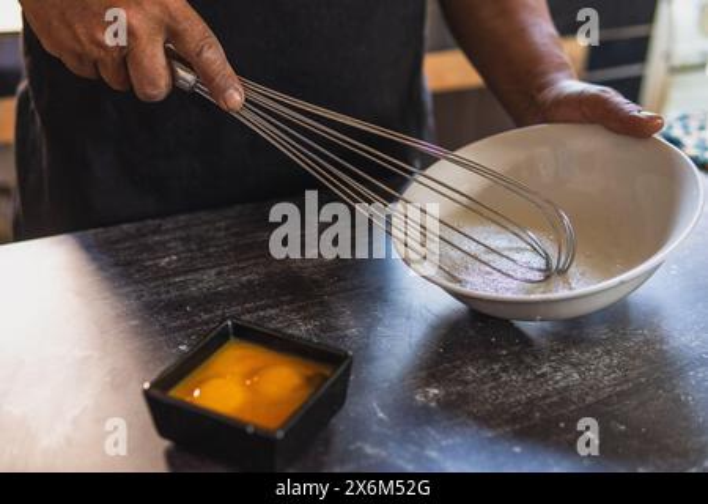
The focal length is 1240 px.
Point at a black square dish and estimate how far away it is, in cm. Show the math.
Position in the image: (236, 430)
Edges: (151, 415), (346, 388)
Size in pixels = √((346 - 151)² + (415 - 388)²) = 197 px
True size ≈ 9.5 cm
Distance from the camera = focal length · true size / size in pixels = 1240 · 9.5 / 197 = 59.8 cm
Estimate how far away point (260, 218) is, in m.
0.799
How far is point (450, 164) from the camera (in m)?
0.755
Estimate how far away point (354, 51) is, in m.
0.836
